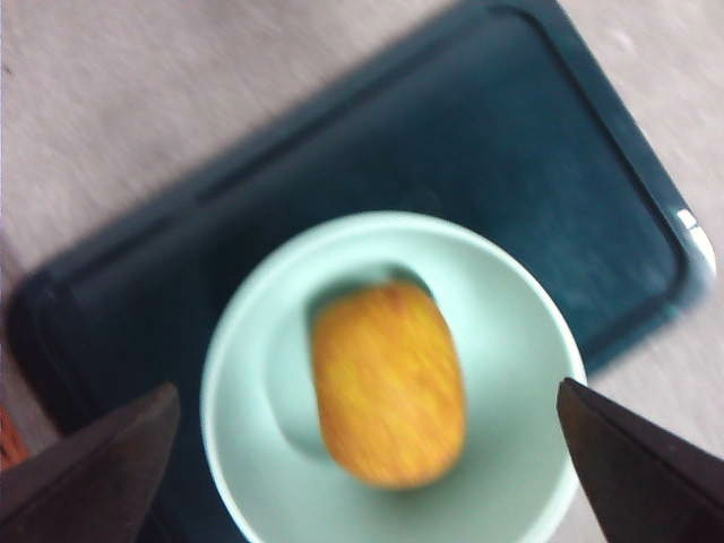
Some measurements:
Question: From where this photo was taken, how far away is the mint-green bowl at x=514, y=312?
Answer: 7.2 in

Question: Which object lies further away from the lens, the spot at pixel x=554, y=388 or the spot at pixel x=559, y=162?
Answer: the spot at pixel x=559, y=162

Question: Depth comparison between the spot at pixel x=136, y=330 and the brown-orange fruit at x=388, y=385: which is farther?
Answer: the spot at pixel x=136, y=330

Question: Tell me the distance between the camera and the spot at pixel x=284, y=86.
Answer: 9.1 in

